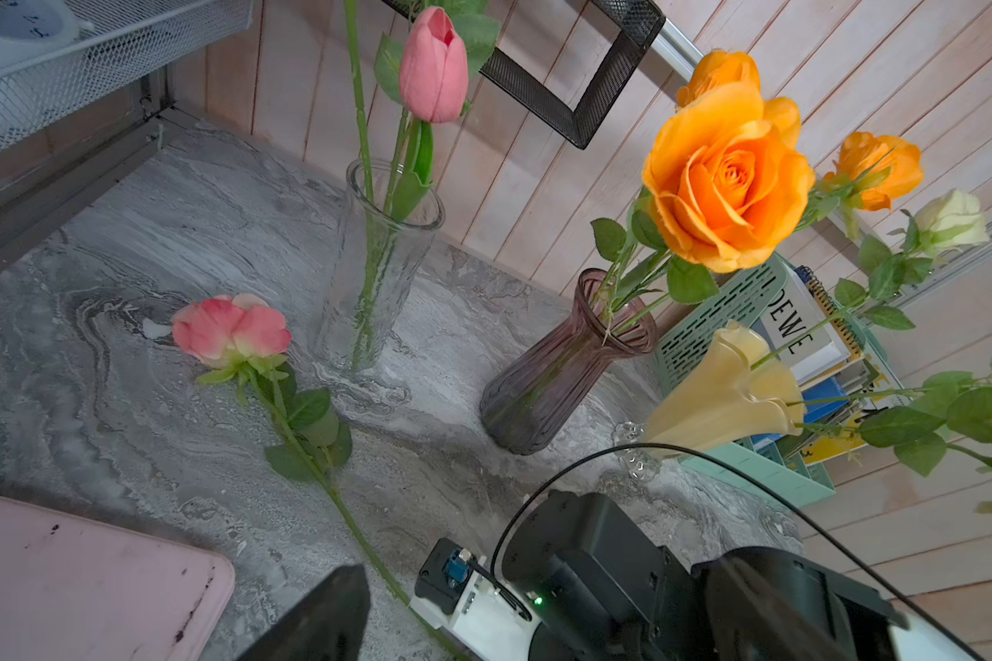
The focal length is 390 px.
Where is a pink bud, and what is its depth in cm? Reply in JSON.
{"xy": [434, 61], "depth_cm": 19.1}
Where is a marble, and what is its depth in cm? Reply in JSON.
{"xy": [129, 446], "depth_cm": 29.0}
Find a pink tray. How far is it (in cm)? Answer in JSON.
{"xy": [110, 601], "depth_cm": 22.8}
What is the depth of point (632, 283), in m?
0.30
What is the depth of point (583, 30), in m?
0.49
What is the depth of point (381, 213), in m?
0.28
